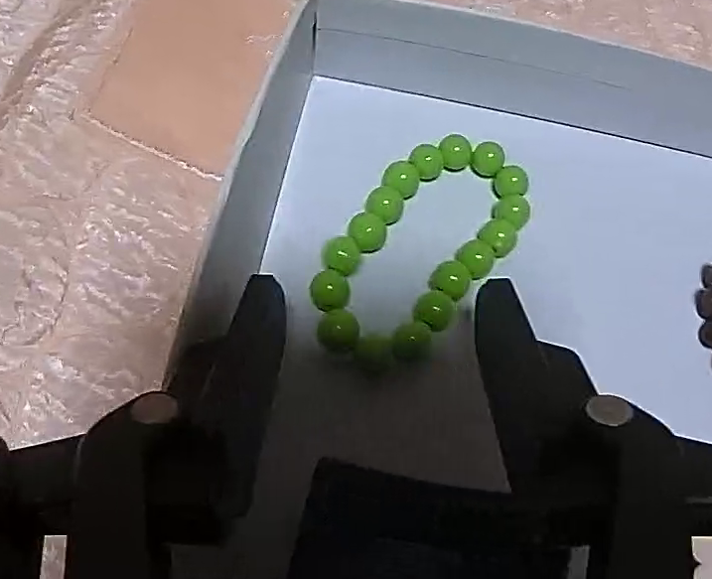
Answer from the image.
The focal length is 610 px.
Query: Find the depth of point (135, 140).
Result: 15.8 cm
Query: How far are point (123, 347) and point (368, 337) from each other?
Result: 5.9 cm
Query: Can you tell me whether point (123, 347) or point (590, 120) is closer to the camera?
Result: point (123, 347)
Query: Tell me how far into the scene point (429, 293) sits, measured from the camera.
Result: 15.2 cm
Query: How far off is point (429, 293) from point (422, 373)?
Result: 2.0 cm
